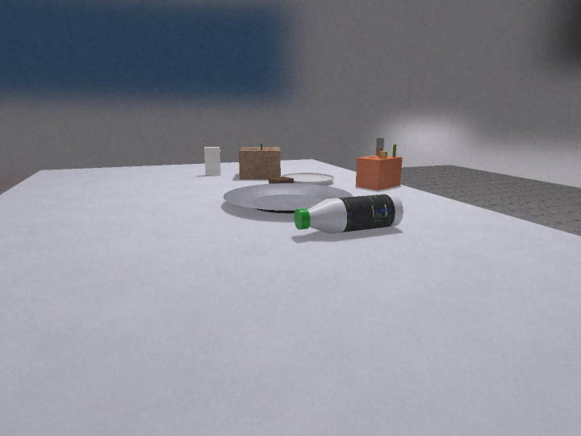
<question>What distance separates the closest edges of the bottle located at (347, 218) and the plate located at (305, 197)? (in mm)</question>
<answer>about 50 mm</answer>
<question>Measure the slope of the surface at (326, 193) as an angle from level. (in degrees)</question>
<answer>about 16°</answer>
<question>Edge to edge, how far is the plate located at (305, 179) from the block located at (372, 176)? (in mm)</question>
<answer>about 60 mm</answer>
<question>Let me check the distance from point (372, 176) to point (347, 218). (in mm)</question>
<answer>about 378 mm</answer>
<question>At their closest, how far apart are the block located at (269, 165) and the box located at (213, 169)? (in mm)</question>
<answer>about 58 mm</answer>
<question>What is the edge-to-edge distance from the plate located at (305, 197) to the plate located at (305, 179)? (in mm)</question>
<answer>about 53 mm</answer>
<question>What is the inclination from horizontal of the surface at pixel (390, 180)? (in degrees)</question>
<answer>about 90°</answer>
